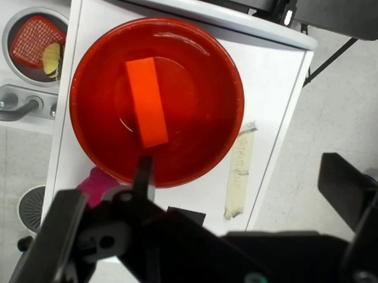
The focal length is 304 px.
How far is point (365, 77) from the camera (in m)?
1.256
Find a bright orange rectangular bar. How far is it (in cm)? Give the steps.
Location: (147, 102)
Edges: (139, 59), (155, 146)
Span in pixels = √((155 − 139)² + (146 − 59)²) = 88 px
Physical span ≈ 9.0 cm
Depth = focal length × physical span / span in pixels = 304 × 9.0 / 88 = 31.1 cm
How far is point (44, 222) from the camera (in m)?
0.099
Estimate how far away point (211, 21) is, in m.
0.304
